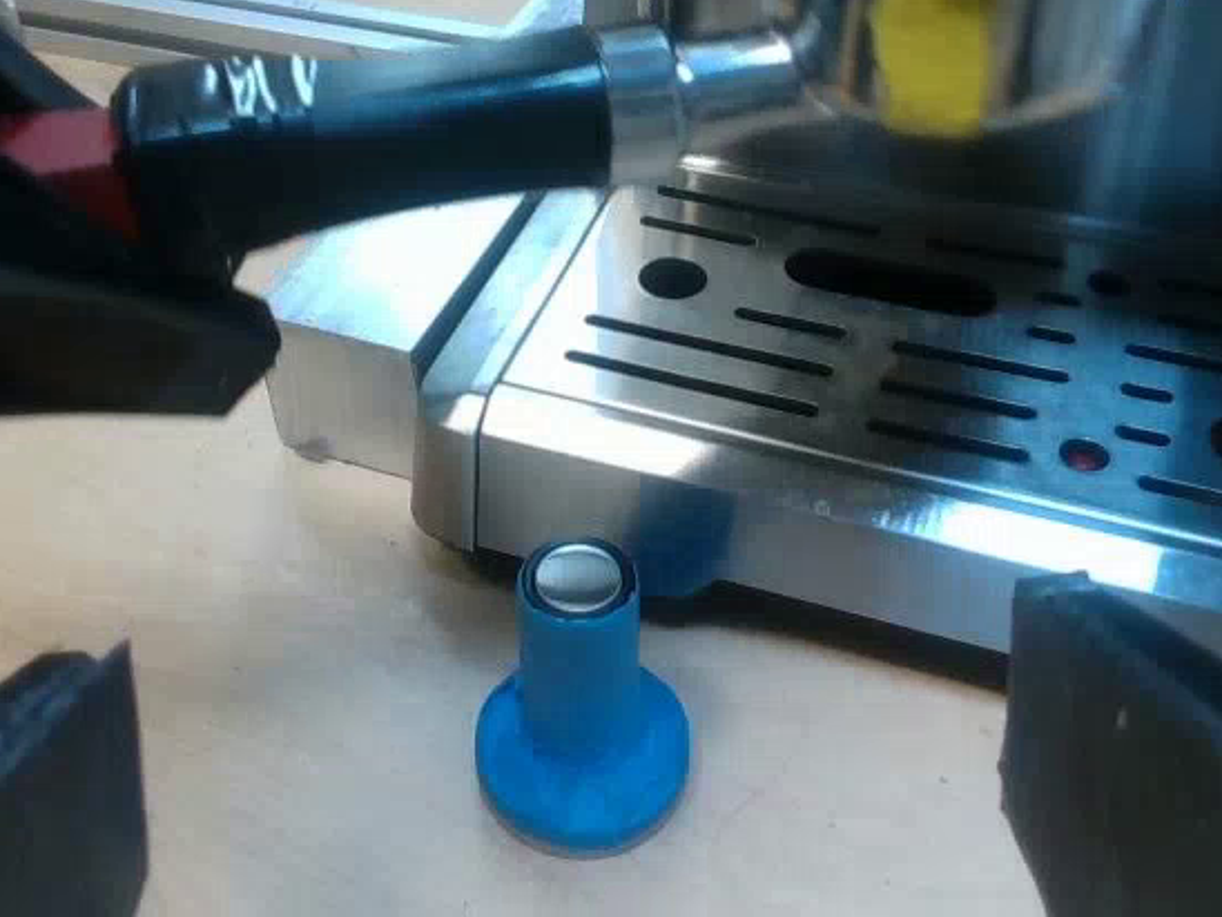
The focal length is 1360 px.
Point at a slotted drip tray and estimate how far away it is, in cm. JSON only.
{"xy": [893, 362], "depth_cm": 34.6}
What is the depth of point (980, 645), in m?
0.348
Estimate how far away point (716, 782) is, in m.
0.323
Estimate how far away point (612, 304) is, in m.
0.367
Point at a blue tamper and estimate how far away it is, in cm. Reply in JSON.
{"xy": [583, 706], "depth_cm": 29.2}
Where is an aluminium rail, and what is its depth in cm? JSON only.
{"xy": [266, 5], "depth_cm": 57.4}
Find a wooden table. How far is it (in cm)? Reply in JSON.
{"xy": [266, 583], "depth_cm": 37.4}
